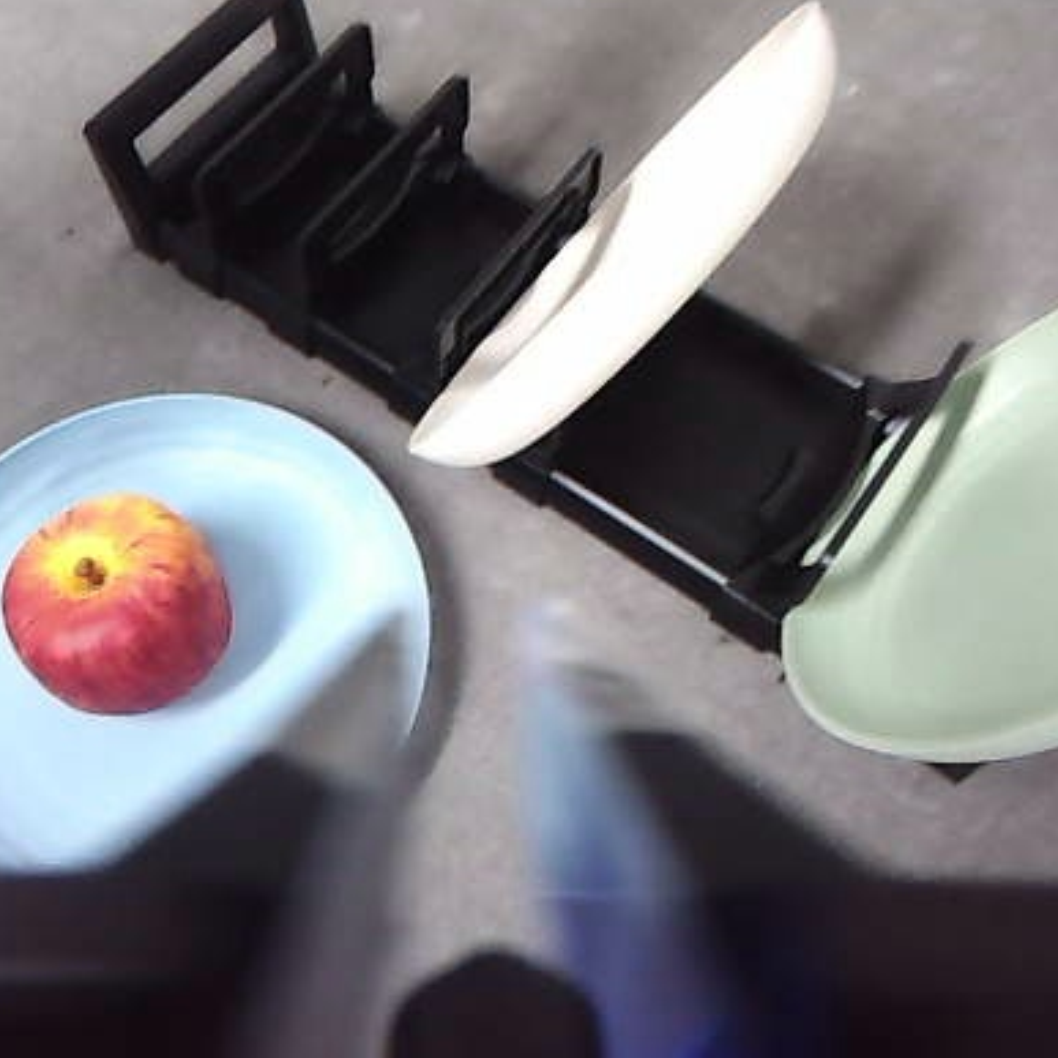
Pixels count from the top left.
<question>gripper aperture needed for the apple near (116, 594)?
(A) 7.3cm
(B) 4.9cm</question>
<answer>A</answer>
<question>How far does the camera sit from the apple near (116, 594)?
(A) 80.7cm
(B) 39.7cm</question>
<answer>B</answer>
